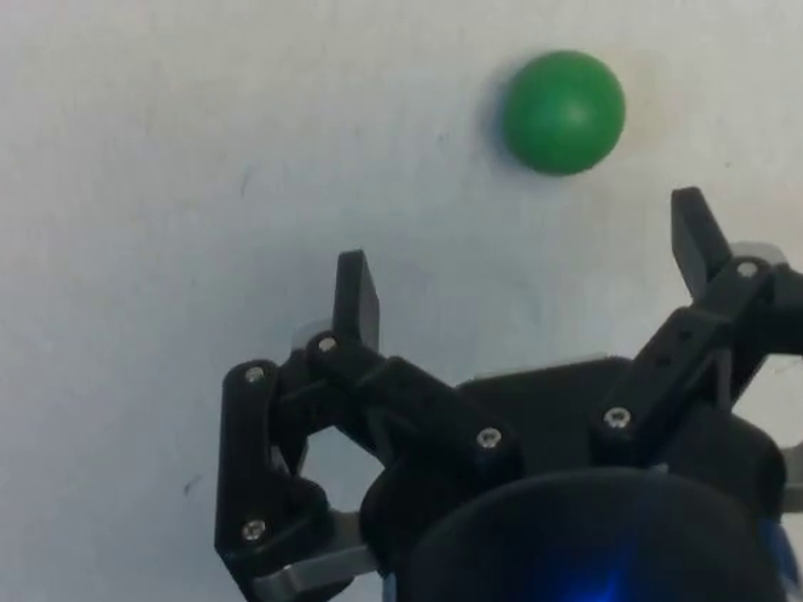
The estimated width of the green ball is 4 centimetres.
